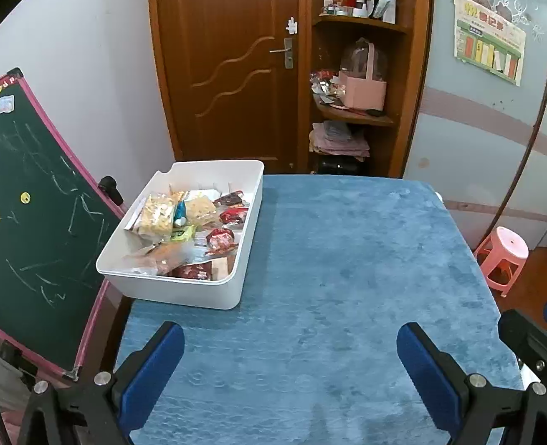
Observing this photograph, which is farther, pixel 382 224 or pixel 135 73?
pixel 135 73

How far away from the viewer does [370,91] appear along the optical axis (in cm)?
92.9

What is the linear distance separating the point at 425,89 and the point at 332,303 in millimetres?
882

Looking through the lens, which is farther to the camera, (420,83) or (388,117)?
(388,117)

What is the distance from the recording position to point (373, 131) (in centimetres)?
114.2

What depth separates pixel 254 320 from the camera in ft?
1.159

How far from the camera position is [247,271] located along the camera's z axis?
1.390 feet

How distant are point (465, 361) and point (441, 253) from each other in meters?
0.233

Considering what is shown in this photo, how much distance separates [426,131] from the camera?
864 mm

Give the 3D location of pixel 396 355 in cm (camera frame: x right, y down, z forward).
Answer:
(17.1, 18.2, 29.2)

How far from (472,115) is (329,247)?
93.8 cm

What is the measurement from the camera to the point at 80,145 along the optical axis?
0.770 meters

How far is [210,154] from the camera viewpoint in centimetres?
169.0

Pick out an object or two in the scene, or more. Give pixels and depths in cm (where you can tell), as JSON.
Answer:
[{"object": "brown door", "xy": [227, 65], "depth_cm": 129.0}, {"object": "blue-covered table", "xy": [331, 303], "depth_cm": 36.8}, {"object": "white plastic bin", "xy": [189, 290], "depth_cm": 33.3}, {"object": "green chalkboard", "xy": [26, 219]}]

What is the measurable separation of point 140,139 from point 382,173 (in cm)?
124.7

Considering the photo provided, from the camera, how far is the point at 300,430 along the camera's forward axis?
0.230 m

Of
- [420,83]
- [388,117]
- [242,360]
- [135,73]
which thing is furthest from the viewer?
[135,73]

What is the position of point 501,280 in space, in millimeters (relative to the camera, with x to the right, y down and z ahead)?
(1352, 301, 1038)
